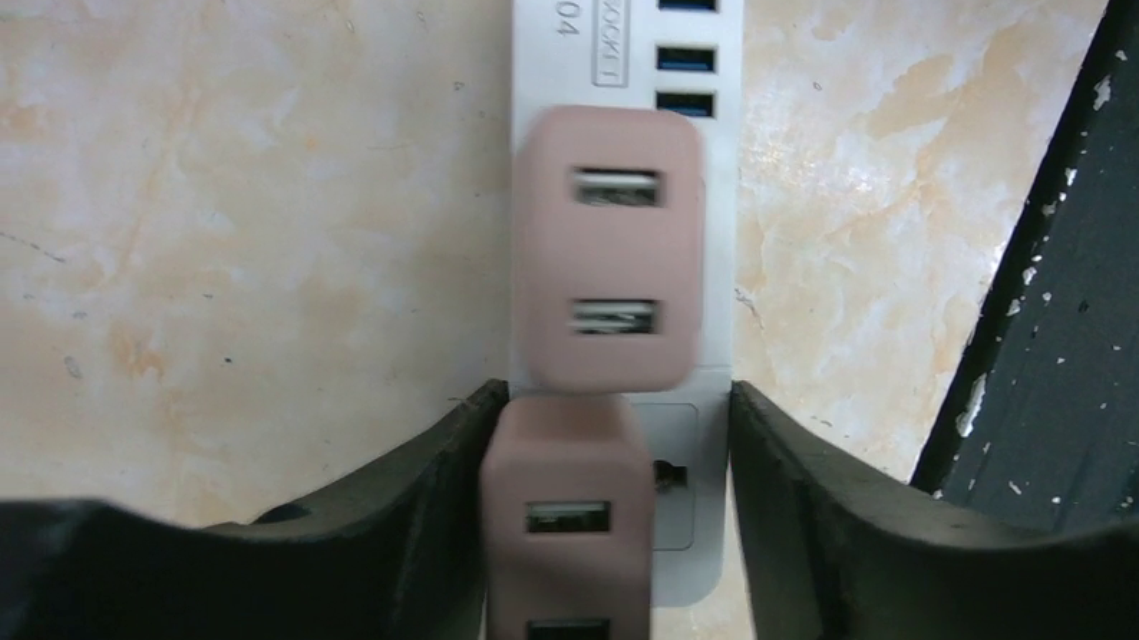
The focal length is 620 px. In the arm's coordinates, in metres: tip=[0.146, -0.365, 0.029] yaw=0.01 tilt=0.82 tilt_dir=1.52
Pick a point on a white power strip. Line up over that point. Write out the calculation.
White power strip: at (703, 461)
Spot straight below the gripper: (618, 397)
Offset right in the image ~ 0.019 m
Offset up in the image ~ -0.013 m
Image right, in the arm's axes = (cos(yaw), sin(yaw)) = (cos(0.01), sin(0.01)) = (1.000, 0.010)
Image up, in the arm's axes = (-sin(yaw), cos(yaw)) = (-0.010, 1.000)
Move = offset right * image right + offset up * image up = 0.019 * (1.000, 0.010) + (-0.013) * (-0.010, 1.000) = (0.019, -0.013) m
Goal = tip + move = (0.146, -0.365) + (0.019, -0.013) = (0.165, -0.378) m
Distance to move = sqrt(0.019**2 + (-0.013)**2) = 0.023 m
Lined up before moving (within 0.02 m)? 0.023 >= 0.02, so no
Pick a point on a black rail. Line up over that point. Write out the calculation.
Black rail: at (1105, 260)
Spot straight below the gripper: (618, 397)
Offset right in the image ~ 0.141 m
Offset up in the image ~ 0.035 m
Image right, in the arm's axes = (cos(yaw), sin(yaw)) = (cos(0.01), sin(0.01)) = (1.000, 0.010)
Image up, in the arm's axes = (-sin(yaw), cos(yaw)) = (-0.010, 1.000)
Move = offset right * image right + offset up * image up = 0.141 * (1.000, 0.010) + 0.035 * (-0.010, 1.000) = (0.141, 0.036) m
Goal = tip + move = (0.146, -0.365) + (0.141, 0.036) = (0.287, -0.329) m
Distance to move = sqrt(0.141**2 + 0.036**2) = 0.146 m
Lined up before moving (within 0.02 m)? 0.146 >= 0.02, so no
